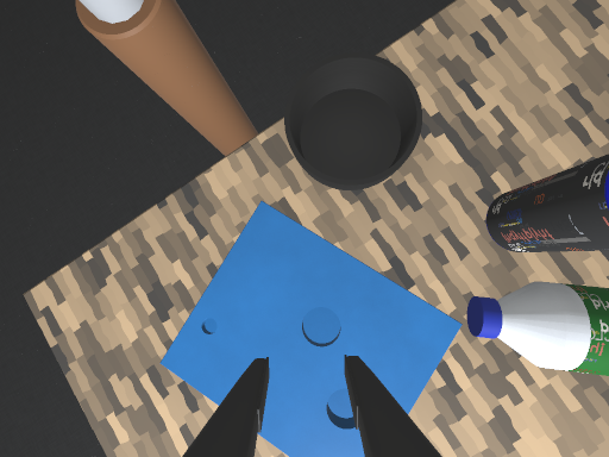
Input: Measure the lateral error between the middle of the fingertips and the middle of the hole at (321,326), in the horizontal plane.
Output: 0.4 cm.
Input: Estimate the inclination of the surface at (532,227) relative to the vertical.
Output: 0 deg.
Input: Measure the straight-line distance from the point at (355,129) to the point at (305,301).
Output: 16.0 cm.
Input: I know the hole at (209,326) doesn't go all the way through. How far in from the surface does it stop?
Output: 0.7 cm.
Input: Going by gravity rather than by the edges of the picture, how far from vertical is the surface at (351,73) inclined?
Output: 5 deg.
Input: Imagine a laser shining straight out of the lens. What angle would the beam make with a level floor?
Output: 83 deg.
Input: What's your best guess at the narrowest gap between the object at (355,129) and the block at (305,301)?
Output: 3.9 cm.
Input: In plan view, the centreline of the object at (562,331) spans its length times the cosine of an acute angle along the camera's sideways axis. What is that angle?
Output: 6 deg.
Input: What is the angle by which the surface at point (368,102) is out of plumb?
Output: 90 deg.
